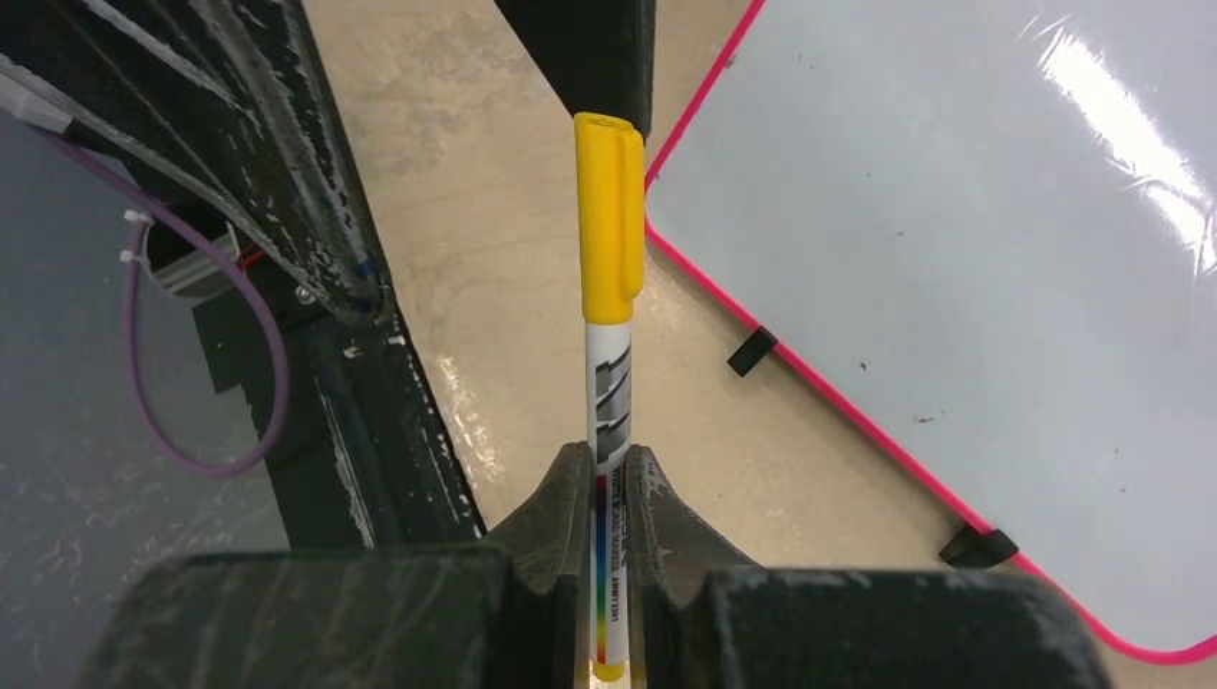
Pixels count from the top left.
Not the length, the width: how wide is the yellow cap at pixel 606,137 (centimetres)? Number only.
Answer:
1.3
